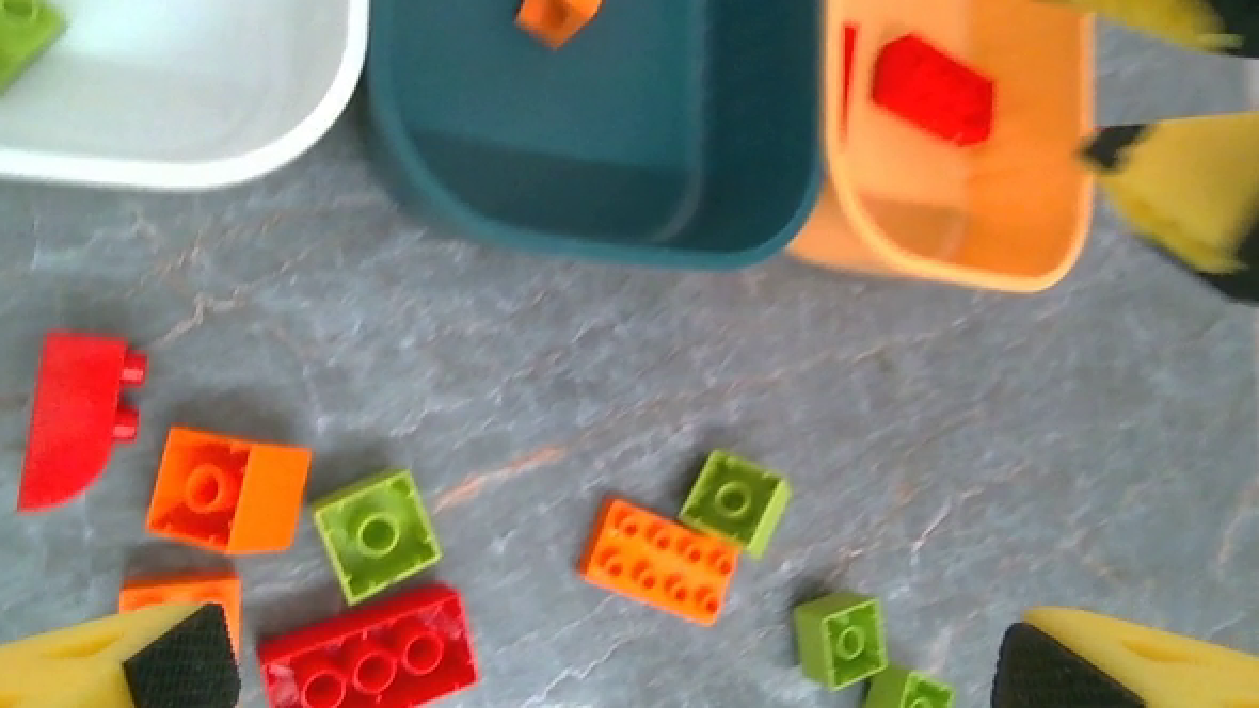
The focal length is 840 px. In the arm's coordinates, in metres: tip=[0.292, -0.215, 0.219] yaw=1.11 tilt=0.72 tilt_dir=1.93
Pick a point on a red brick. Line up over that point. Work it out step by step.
Red brick: pixel (370, 668)
Going straight down, the gripper lands at: (303, 480)
Error right in the image ≈ 0.020 m
Error up in the image ≈ -0.062 m
Image right, in the arm's axes = (cos(yaw), sin(yaw)) = (cos(1.11), sin(1.11)) = (0.445, 0.896)
Image up, in the arm's axes = (-sin(yaw), cos(yaw)) = (-0.896, 0.445)
Move = error right · image right + error up · image up = 0.020 · (0.445, 0.896) + (-0.062) · (-0.896, 0.445) = (0.064, -0.010) m
New position = tip + move = (0.292, -0.215) + (0.064, -0.010) = (0.356, -0.225) m
Length of the move = √(0.064² + (-0.010)²) = 0.065 m
Lined up before moving (within 0.02 m)? 0.065 ≥ 0.02, so no
